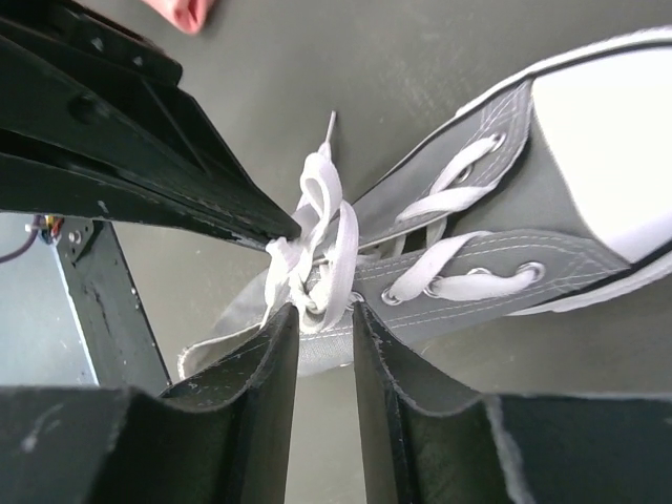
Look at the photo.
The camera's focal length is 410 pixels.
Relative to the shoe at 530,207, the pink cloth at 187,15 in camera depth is farther.
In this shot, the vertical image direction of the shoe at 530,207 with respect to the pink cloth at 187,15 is down.
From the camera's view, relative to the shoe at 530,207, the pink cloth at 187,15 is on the left.
